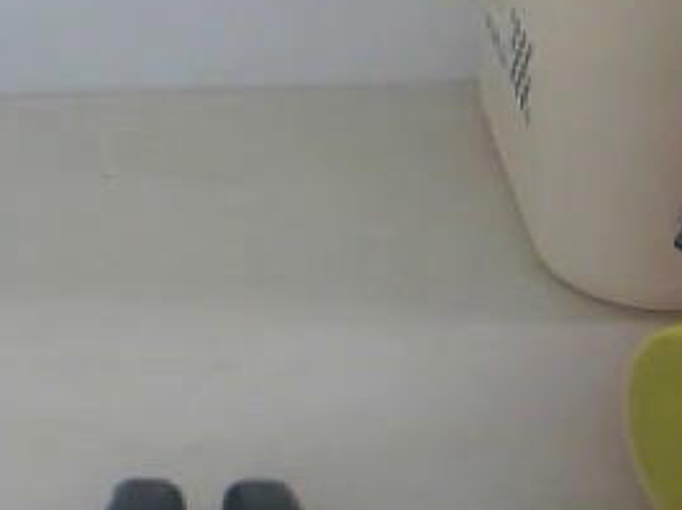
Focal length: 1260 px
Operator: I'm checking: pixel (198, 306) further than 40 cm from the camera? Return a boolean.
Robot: true
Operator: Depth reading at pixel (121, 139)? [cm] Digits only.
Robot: 62.1
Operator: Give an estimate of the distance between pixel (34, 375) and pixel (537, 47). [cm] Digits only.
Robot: 22.3
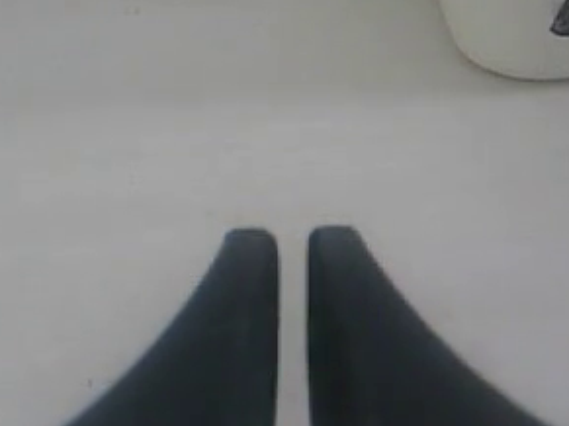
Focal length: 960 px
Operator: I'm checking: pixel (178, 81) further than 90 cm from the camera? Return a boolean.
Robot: false
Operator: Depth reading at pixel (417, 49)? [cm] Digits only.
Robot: 51.4
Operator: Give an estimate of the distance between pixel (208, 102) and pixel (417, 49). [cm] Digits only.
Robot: 11.9
